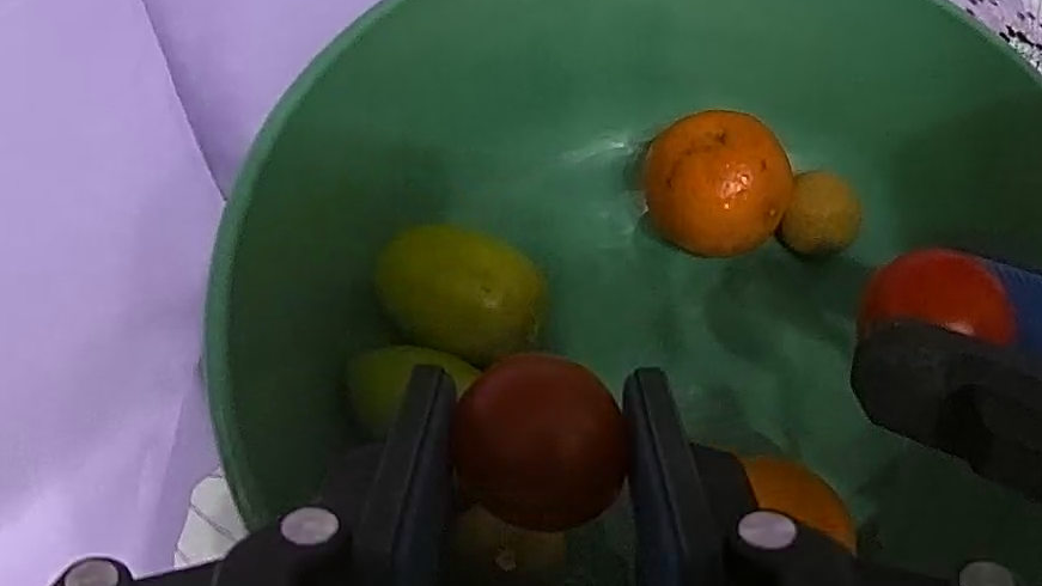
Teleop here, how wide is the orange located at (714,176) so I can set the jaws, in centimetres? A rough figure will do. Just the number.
4

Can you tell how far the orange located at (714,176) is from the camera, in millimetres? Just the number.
195

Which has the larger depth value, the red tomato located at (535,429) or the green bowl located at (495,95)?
green bowl

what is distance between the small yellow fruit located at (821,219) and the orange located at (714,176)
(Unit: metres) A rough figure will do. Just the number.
0.04

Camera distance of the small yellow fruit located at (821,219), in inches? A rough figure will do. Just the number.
8

